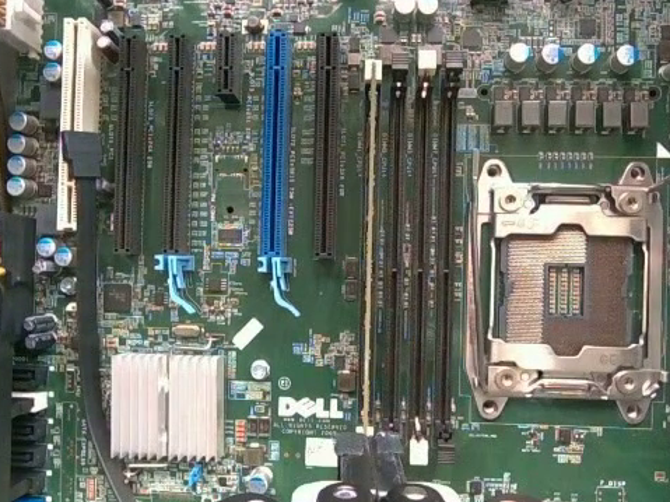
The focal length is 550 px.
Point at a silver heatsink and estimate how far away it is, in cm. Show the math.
Location: (167, 397)
Opposite edges: (111, 407), (223, 407)
Size in pixels = 223 - 111 = 112 px
Real size ≈ 4.5 cm
Distance = focal length · real size / size in pixels = 550 · 4.5 / 112 = 22.1 cm
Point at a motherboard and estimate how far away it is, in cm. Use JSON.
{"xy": [390, 216], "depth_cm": 22.1}
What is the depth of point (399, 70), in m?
0.205
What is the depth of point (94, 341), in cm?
22.7
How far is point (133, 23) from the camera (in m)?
0.231
